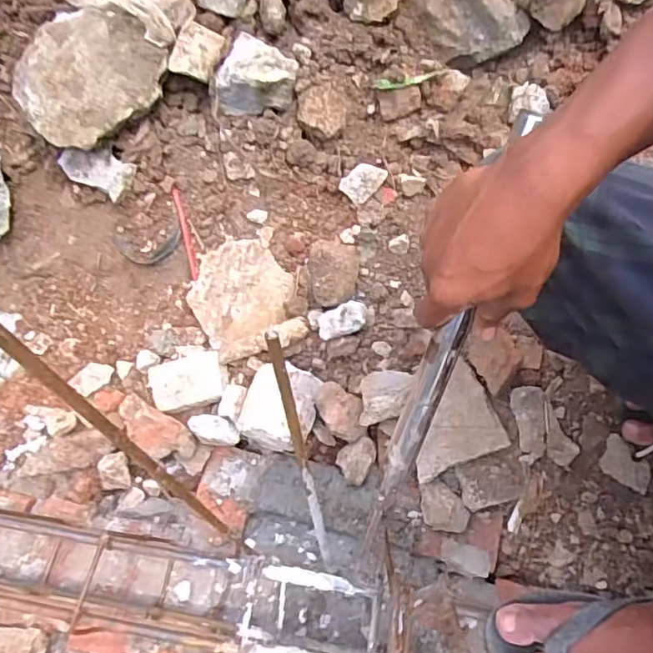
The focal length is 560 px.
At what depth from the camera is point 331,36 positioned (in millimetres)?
779

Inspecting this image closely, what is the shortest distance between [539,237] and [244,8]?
2.271ft

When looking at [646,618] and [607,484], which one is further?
[607,484]

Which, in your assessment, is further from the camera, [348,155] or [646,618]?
[348,155]

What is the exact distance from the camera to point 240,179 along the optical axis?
33.17 inches

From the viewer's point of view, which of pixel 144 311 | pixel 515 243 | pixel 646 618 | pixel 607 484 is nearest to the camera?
pixel 515 243

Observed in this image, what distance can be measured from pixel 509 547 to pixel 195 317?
0.542 m

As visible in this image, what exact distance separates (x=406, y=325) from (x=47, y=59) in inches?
22.90

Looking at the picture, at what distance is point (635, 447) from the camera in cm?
68.6

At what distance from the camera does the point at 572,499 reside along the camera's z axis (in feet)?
2.361

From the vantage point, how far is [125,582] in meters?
0.732

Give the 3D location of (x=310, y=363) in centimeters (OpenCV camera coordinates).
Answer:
(-2.1, 5.3, 82.1)

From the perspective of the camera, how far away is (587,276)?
1.532 feet

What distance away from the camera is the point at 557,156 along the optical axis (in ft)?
1.031

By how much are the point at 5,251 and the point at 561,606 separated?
848 mm

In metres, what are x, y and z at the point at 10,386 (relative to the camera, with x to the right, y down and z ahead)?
(-0.457, 0.086, 0.849)

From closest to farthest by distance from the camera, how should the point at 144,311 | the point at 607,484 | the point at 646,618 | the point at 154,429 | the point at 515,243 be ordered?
1. the point at 515,243
2. the point at 646,618
3. the point at 607,484
4. the point at 154,429
5. the point at 144,311

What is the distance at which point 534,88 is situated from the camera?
2.417 feet

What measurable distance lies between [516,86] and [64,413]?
79.8cm

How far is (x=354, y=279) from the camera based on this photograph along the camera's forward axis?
0.799 m

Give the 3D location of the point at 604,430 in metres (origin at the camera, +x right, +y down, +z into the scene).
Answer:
(0.358, 0.134, 0.701)

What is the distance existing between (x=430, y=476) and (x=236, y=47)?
635mm
